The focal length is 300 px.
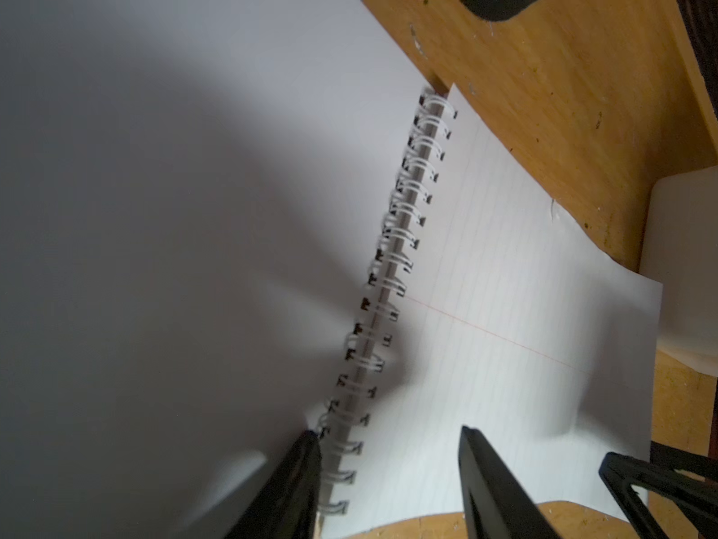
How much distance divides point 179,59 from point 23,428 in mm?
82

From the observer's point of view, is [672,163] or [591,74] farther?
[672,163]

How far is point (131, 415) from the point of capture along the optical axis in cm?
7.5

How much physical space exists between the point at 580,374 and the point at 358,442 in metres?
0.17

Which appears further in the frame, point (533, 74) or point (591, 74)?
point (591, 74)

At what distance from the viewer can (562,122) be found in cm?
17.0

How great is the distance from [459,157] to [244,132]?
85 mm

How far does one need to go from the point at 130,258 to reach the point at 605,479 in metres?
0.24

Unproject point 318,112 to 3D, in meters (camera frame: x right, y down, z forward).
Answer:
(-0.012, -0.045, 0.094)

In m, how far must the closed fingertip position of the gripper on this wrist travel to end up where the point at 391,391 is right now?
0.02

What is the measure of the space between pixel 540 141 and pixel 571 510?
235 mm

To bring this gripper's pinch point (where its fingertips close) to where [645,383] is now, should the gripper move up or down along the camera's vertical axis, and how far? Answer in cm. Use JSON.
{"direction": "down", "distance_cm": 4.0}

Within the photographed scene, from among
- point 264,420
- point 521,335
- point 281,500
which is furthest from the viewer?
point 521,335

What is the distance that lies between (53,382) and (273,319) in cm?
4.6

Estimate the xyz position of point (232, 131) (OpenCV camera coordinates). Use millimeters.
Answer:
(-33, -34, 82)

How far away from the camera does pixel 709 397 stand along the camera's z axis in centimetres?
41.7

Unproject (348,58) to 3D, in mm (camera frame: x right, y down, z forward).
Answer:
(-3, -63, 98)

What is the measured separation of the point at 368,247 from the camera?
10.5 cm

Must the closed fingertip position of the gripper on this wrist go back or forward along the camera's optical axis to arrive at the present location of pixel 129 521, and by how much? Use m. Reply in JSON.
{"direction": "back", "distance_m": 0.019}

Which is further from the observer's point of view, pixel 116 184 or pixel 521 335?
pixel 521 335

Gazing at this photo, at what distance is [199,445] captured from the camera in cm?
8.2

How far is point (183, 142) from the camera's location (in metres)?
0.08

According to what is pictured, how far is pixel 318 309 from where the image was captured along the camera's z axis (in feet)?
0.32

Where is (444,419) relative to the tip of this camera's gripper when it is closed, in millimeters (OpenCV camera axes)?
(30, 10, 33)

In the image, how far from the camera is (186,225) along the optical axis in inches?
3.08

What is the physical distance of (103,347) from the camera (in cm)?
7.2

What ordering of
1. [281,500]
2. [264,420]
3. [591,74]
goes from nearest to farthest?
[281,500] → [264,420] → [591,74]
